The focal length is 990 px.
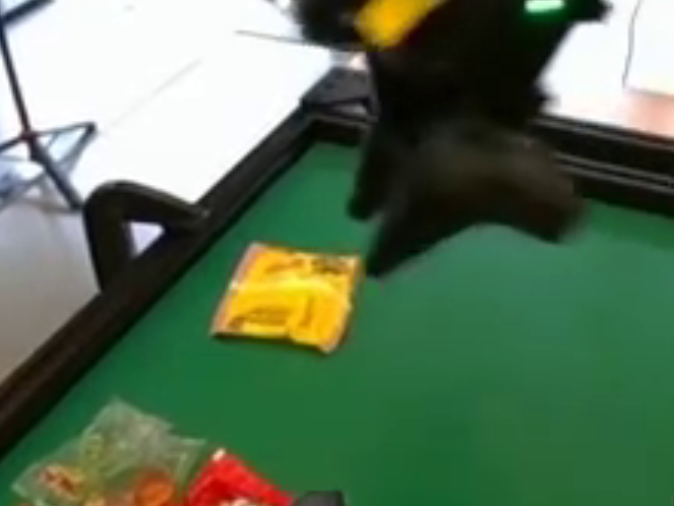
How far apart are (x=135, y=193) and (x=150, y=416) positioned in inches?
6.88

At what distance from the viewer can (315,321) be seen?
54.4 cm

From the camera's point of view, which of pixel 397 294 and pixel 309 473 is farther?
pixel 397 294

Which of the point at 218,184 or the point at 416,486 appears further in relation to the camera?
the point at 218,184

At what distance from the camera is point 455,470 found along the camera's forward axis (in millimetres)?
459

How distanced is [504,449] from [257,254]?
0.675 ft

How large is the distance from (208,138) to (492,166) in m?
2.249

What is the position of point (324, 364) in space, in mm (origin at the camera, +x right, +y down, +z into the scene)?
(-6, 60, 526)

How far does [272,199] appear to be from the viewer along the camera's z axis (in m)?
0.659

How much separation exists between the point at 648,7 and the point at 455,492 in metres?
2.825

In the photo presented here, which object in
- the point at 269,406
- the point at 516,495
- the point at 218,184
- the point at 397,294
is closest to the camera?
the point at 516,495

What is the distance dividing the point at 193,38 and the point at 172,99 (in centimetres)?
37.0

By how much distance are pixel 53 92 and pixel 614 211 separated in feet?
7.718

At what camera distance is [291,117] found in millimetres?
721

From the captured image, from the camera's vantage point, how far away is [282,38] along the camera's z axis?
9.816 ft

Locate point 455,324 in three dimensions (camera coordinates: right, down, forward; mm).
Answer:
(67, 41, 548)

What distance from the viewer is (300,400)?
0.504 m

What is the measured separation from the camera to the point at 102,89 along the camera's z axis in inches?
108.83

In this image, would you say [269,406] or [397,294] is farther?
[397,294]

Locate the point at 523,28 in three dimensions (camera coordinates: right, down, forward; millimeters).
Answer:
(67, -79, 361)

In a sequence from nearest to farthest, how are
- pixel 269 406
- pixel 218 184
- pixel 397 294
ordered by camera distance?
pixel 269 406
pixel 397 294
pixel 218 184

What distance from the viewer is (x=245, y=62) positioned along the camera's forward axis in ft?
9.409

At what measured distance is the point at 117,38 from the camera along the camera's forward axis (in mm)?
3014
